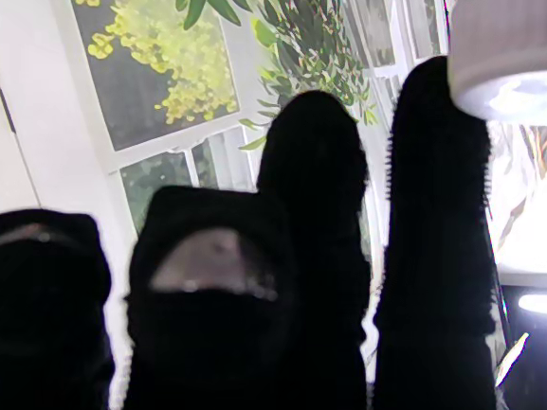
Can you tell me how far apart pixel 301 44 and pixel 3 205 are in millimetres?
503

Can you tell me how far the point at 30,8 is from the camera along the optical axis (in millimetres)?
440

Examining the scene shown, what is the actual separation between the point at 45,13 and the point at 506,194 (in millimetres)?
2136

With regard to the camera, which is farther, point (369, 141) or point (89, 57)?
point (369, 141)

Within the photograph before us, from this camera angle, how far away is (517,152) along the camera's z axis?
94.24 inches

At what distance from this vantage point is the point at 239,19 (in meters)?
0.663

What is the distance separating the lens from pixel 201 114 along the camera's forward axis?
0.618m

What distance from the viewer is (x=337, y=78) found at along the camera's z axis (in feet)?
2.837

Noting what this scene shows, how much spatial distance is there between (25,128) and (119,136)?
0.336ft

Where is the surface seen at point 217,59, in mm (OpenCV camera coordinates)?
(-70, -183, 633)

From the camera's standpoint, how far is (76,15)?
47.6 cm

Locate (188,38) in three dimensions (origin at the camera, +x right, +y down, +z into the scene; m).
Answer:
(-0.100, -0.197, 0.594)

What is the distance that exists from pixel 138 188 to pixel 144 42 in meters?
0.158

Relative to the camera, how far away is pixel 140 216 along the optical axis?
0.554 meters

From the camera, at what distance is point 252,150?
691mm

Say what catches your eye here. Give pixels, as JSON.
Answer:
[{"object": "cap", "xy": [535, 31]}]
